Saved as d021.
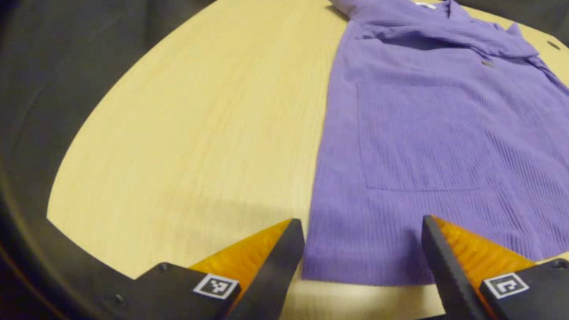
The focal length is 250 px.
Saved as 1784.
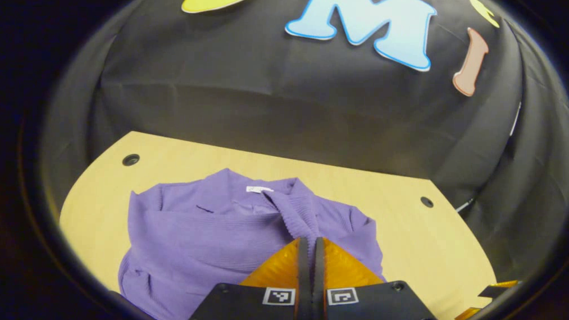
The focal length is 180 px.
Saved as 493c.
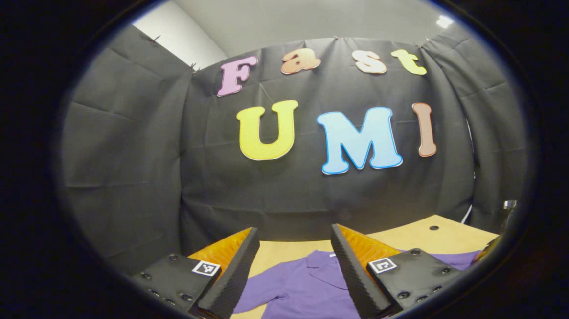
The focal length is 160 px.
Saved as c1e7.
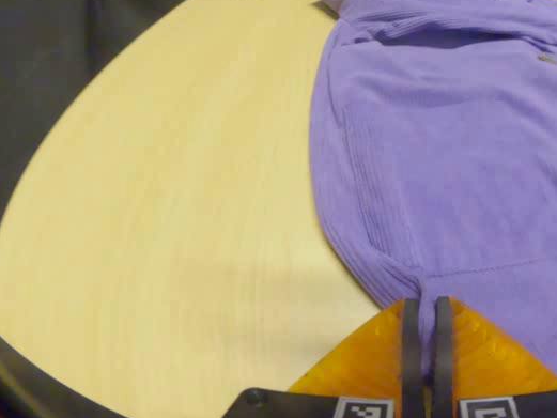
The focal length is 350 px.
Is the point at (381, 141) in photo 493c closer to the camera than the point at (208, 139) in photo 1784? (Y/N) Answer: N
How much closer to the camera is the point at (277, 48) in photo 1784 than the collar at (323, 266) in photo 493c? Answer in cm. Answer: 8.1
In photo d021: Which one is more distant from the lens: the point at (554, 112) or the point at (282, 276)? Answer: point at (554, 112)
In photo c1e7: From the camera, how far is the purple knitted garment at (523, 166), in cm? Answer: 17.7
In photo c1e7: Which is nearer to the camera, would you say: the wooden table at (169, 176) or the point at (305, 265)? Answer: point at (305, 265)
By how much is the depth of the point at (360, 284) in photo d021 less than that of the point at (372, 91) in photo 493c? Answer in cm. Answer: 51.5
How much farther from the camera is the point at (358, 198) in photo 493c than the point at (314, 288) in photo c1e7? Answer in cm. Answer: 47.7
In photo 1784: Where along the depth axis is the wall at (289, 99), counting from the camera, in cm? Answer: 43.2
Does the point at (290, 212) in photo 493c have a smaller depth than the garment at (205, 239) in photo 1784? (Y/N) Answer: N
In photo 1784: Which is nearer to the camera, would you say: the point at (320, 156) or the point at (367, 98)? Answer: point at (367, 98)
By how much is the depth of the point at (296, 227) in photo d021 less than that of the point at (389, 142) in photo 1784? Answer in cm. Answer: 31.3
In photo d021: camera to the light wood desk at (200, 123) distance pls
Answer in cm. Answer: 25.7
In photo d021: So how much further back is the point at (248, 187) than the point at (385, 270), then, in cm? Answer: 5.7
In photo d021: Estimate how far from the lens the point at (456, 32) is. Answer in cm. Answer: 30.4
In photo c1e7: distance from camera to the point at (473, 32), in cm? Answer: 26.7
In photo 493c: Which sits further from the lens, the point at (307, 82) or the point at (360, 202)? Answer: point at (307, 82)
